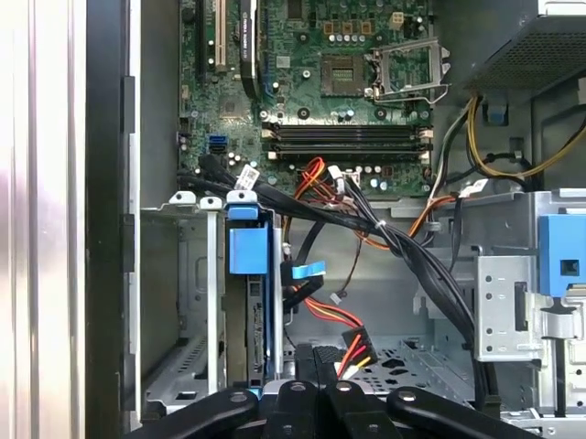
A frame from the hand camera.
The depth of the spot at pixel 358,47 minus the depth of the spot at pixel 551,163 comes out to 0.05 meters.
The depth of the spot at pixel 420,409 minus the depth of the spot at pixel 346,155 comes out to -0.23 meters.
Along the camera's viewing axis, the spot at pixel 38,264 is 0.36 meters out.
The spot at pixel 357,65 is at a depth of 0.35 meters.
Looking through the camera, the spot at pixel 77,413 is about 0.36 meters away.
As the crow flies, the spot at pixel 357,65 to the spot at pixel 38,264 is 0.38 meters.
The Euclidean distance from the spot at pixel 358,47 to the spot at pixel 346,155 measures 0.12 meters.
